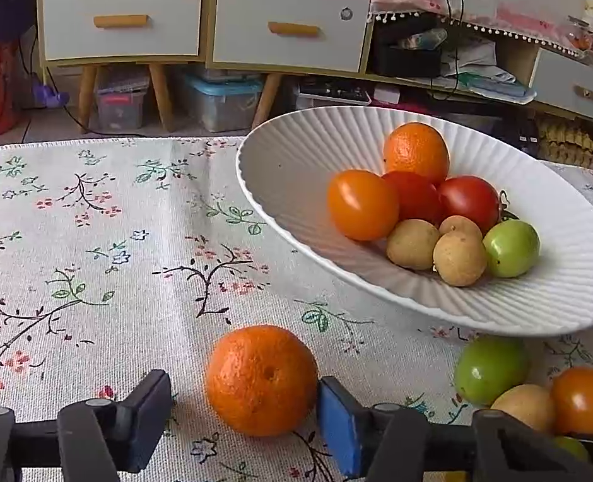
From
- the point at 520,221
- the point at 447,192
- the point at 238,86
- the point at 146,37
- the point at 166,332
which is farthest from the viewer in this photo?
the point at 238,86

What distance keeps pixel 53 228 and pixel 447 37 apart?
1.151m

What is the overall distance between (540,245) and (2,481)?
0.841 feet

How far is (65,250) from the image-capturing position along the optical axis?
0.684 ft

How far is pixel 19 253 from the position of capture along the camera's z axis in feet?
0.665

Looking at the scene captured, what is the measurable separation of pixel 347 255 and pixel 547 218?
142 millimetres

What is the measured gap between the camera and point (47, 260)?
201 millimetres

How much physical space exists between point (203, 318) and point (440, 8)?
111.3 cm

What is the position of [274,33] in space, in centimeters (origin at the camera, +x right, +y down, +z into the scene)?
(-4.1, -47.0, 99.3)

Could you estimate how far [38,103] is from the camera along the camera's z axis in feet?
3.352

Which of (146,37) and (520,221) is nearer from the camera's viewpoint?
(520,221)

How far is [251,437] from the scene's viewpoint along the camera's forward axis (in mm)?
146

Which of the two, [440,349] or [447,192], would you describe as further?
[447,192]

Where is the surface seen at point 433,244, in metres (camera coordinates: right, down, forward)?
(0.063, 0.001, 0.208)

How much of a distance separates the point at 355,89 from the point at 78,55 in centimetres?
66.9

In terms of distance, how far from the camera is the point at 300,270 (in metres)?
0.220

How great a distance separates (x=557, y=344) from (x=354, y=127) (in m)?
0.178

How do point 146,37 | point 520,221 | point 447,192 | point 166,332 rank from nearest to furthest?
point 166,332
point 520,221
point 447,192
point 146,37

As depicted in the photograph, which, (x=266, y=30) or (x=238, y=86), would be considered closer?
(x=266, y=30)

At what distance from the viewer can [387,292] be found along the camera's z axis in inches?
5.90

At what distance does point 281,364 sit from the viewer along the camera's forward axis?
139 mm

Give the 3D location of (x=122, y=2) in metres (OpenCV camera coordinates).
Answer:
(-0.357, -0.521, 0.869)

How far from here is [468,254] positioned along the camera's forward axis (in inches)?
7.59
